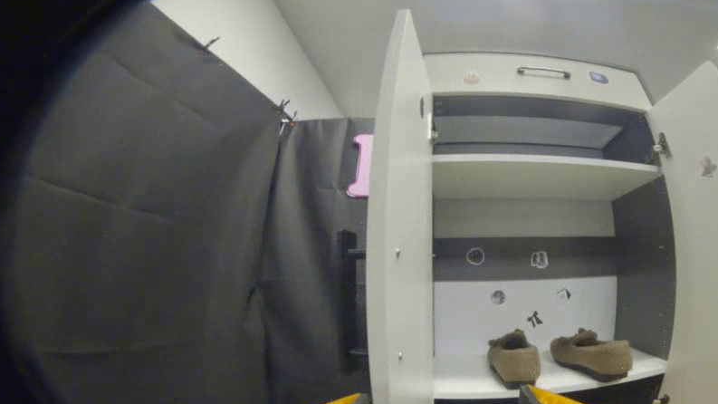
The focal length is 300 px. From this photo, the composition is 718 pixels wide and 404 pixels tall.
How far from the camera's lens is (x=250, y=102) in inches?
46.95

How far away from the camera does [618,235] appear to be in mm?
528

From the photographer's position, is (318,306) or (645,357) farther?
(318,306)

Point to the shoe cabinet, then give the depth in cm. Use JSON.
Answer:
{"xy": [533, 177], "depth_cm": 54.4}

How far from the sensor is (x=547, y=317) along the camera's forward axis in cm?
55.4

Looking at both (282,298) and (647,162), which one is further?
(282,298)

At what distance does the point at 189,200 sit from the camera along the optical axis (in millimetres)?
865

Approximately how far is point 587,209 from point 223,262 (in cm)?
117.7

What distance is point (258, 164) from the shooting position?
1.23 metres

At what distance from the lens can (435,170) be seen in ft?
1.87

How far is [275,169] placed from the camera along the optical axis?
1267mm

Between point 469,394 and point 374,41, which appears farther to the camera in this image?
point 374,41

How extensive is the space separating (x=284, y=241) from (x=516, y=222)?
2.807ft

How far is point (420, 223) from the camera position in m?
0.37

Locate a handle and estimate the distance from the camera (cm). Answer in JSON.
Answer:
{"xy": [543, 73], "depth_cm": 50.9}

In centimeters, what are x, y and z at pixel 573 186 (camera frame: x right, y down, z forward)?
(48.8, -6.2, 54.0)

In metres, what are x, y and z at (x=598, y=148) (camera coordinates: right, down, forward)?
(0.670, -0.216, 0.620)

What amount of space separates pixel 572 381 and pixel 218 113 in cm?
139.6

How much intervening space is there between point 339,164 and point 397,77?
969 millimetres
